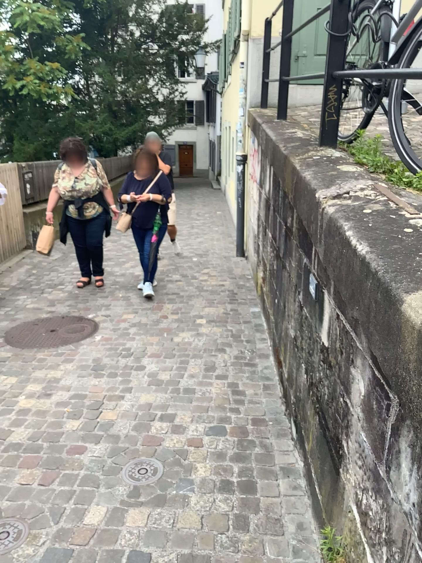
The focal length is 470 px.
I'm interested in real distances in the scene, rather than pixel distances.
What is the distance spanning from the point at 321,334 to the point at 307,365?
0.25 m

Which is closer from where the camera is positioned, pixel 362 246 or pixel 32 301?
pixel 362 246

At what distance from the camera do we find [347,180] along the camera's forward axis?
1.46 meters

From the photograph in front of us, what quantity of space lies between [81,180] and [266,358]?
2684mm

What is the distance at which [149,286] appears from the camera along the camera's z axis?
462 centimetres

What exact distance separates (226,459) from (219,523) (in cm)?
41

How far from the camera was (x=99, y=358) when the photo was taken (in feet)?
10.9

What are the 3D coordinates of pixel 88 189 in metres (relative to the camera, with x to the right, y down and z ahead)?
(-1.22, -0.86, 4.68)

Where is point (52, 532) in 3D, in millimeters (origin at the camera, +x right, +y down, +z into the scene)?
(-598, 976, 1785)

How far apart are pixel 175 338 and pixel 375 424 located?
2616 millimetres

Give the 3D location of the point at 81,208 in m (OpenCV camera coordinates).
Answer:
(-1.31, -0.67, 4.77)

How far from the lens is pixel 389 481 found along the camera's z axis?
102cm

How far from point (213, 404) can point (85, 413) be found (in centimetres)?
71

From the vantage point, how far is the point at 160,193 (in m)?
4.62

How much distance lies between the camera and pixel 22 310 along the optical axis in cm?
443

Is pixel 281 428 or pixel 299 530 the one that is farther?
pixel 281 428

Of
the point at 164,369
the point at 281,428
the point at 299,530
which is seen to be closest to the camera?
the point at 299,530

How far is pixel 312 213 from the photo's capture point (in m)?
1.40

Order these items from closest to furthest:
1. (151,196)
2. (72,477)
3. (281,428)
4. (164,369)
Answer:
(72,477) → (281,428) → (164,369) → (151,196)

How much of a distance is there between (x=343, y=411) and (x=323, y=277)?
40 centimetres

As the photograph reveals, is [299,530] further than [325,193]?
Yes

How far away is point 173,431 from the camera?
243cm

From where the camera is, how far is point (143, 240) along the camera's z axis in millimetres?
4617
